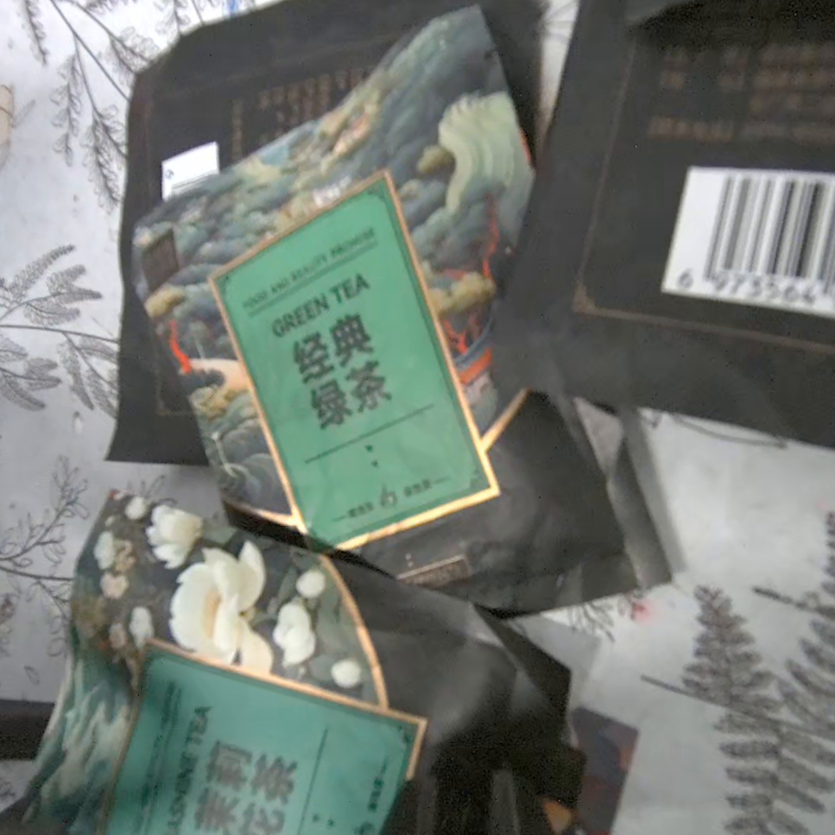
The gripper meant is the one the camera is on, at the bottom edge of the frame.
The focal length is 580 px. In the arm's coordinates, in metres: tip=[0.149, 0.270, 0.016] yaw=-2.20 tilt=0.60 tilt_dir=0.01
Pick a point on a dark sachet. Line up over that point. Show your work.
Dark sachet: pixel (508, 527)
Spot straight below the gripper: (466, 809)
Gap right in the image ≈ 0.008 m
Gap up in the image ≈ 0.044 m
Image right, in the arm's axes = (cos(yaw), sin(yaw)) = (cos(-2.20), sin(-2.20)) = (-0.589, -0.808)
Image up, in the arm's axes = (-sin(yaw), cos(yaw)) = (0.808, -0.589)
Move = gap right × image right + gap up × image up = 0.008 × (-0.589, -0.808) + 0.044 × (0.808, -0.589) = (0.031, -0.032) m
New position = tip + move = (0.149, 0.270) + (0.031, -0.032) = (0.180, 0.238) m
Distance to move = √(0.031² + (-0.032)²) = 0.045 m
Lined up to begin with (within 0.02 m)? 0.045 ≥ 0.02, so no
